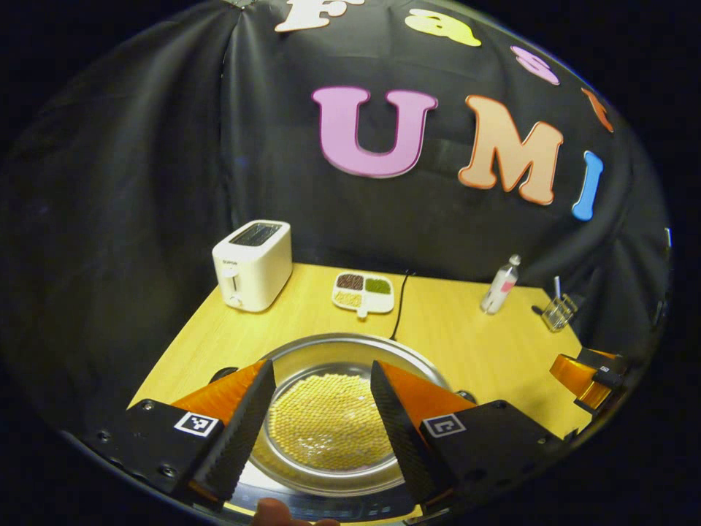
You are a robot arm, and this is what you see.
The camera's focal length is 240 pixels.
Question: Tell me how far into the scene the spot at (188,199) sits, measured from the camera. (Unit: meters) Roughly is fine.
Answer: 0.45

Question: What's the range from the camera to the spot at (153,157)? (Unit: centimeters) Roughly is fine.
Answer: 30

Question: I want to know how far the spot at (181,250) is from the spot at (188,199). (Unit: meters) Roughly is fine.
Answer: 0.14

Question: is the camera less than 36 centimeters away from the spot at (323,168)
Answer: No

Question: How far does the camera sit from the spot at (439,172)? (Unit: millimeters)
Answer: 527

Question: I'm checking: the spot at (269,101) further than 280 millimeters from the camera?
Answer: Yes

